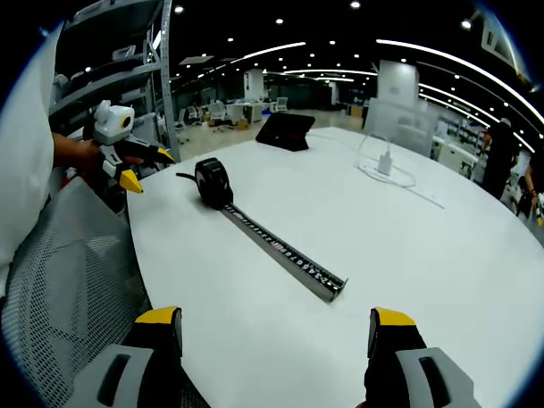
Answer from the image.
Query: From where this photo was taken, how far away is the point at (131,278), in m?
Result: About 0.227 metres
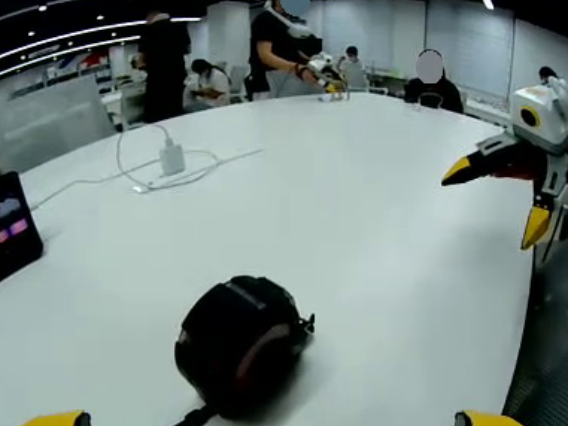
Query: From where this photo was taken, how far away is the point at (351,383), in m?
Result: About 0.214 metres
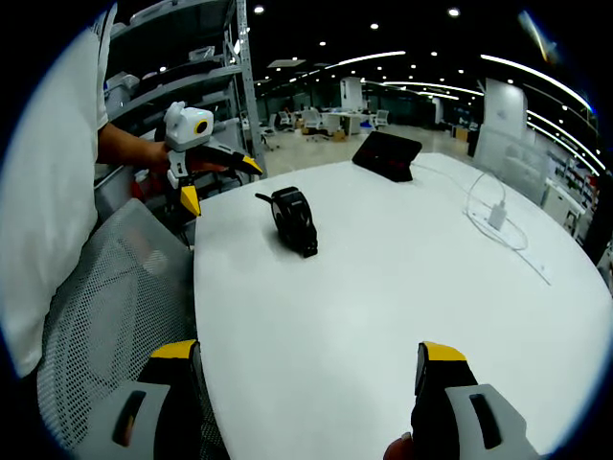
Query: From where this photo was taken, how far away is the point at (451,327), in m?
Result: About 0.188 metres
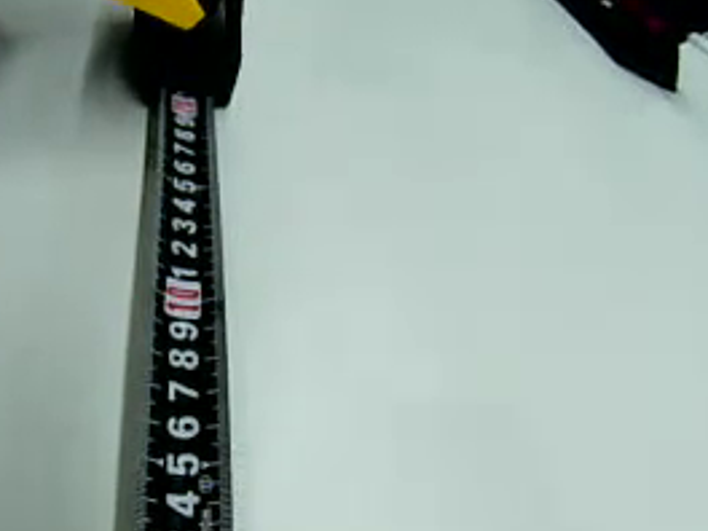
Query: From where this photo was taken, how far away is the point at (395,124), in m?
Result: About 0.266 metres
